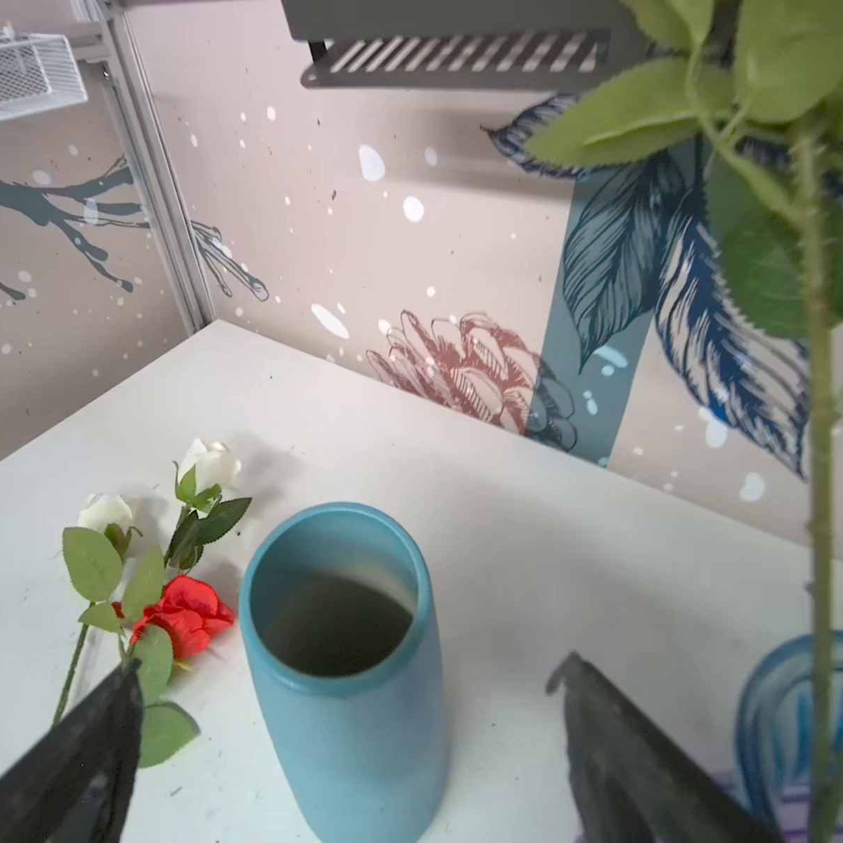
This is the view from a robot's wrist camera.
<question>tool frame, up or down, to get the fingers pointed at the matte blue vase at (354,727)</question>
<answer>Move down.</answer>
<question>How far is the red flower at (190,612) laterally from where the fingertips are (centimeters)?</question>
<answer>It's 11.9cm left.</answer>
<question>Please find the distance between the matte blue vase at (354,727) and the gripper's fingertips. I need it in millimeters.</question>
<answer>Around 81mm, I'd say.</answer>
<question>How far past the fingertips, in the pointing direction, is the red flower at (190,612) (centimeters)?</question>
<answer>Estimated 19.2cm.</answer>
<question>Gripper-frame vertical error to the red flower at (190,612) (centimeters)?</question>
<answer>The gripper should go 19.5cm down.</answer>
